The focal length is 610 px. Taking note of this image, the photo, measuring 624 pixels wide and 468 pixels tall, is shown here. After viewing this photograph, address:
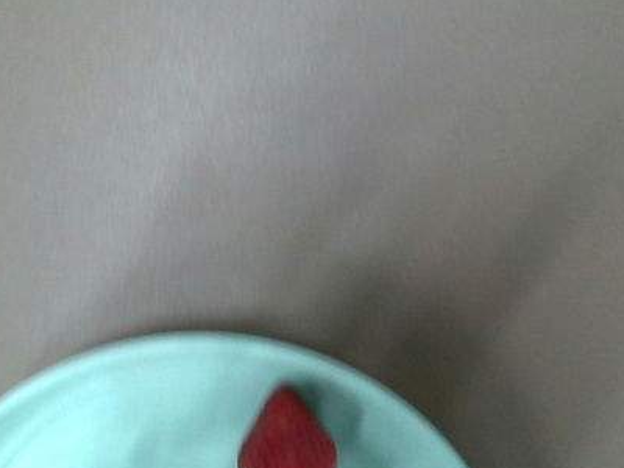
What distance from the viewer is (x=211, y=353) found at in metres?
0.183

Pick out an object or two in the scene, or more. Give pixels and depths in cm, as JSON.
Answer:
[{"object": "plate", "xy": [17, 440], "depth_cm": 18.3}]

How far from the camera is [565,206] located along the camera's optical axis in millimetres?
203

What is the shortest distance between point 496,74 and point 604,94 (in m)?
0.036

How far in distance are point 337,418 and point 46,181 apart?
122mm

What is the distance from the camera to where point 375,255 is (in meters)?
0.200

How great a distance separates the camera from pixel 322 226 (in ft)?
0.652

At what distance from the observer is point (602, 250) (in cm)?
20.4

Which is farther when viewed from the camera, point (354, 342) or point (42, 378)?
point (354, 342)

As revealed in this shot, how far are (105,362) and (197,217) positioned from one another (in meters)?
0.054

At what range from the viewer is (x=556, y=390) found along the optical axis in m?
0.205

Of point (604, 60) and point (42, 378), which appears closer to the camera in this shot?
point (42, 378)

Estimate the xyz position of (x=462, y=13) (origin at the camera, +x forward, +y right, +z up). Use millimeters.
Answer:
(199, 48, 70)

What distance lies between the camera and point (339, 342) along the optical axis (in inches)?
7.88

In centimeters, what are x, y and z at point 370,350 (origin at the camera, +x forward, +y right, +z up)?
(20.1, 1.9, -3.9)

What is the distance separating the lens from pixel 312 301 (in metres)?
0.199
